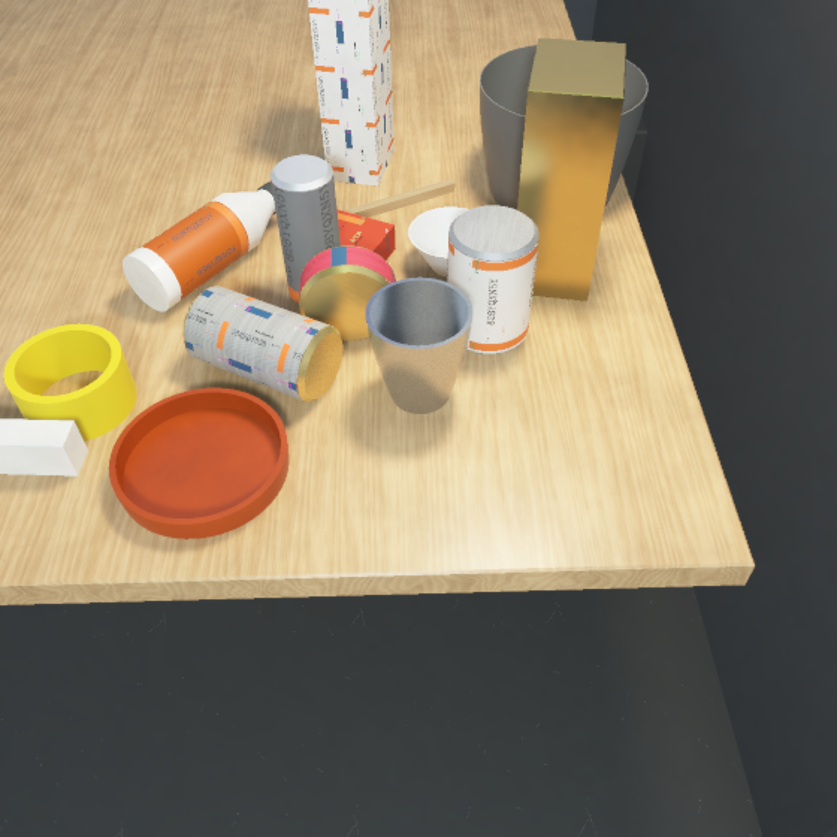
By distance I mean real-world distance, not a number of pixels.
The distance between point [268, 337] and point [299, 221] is 11.0cm.
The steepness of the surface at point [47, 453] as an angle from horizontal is 89°.
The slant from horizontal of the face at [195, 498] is 0°.
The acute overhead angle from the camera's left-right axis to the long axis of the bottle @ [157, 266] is 54°.
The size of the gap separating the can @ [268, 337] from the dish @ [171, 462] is 1.4cm.
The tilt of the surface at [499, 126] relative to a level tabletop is 86°.
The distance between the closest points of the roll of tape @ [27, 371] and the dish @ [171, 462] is 2.4cm.
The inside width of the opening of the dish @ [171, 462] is 12.6cm.
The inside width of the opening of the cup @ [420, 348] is 7.6cm.
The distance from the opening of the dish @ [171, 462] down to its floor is 1.8cm.
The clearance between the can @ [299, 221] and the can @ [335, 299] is 1.1cm.
